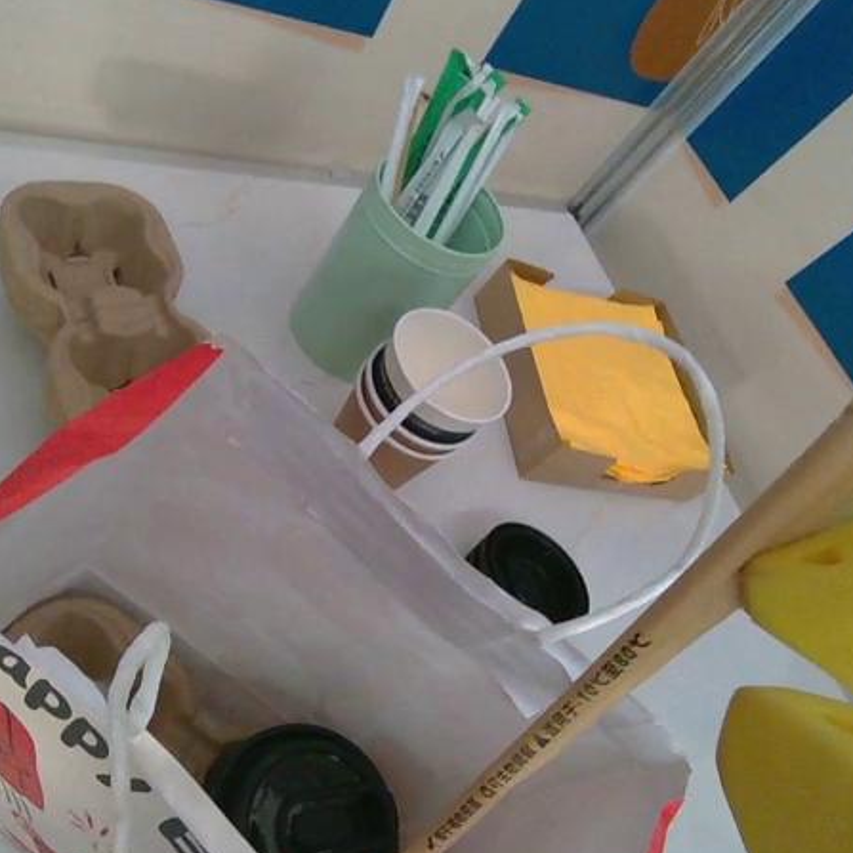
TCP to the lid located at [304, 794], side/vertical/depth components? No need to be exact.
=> 1 centimetre to the left, then 19 centimetres down, then 15 centimetres forward
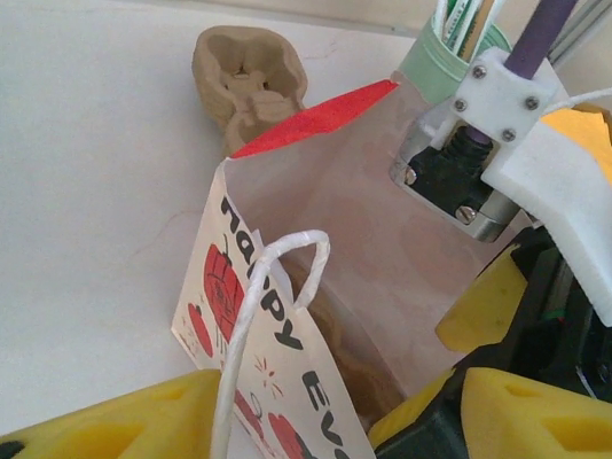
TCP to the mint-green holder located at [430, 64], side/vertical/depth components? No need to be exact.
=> 9 centimetres to the right, then 2 centimetres up, then 43 centimetres forward
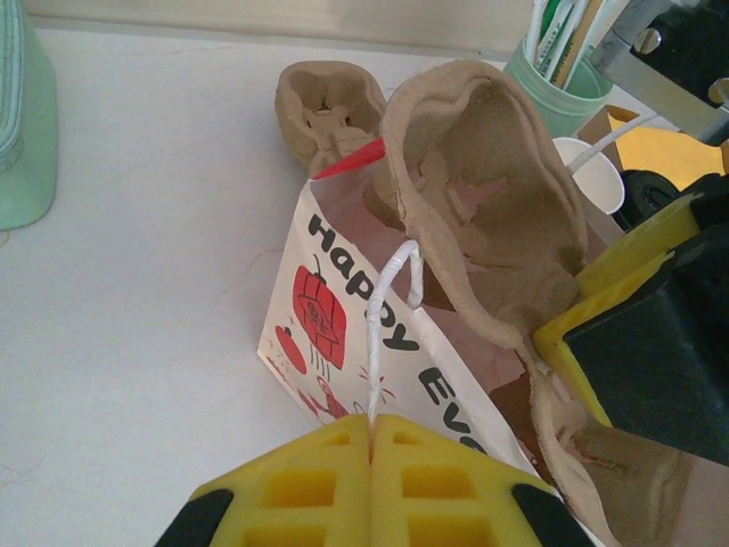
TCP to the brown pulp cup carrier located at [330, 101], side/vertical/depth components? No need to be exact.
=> 4 centimetres to the left, then 3 centimetres up, then 45 centimetres forward
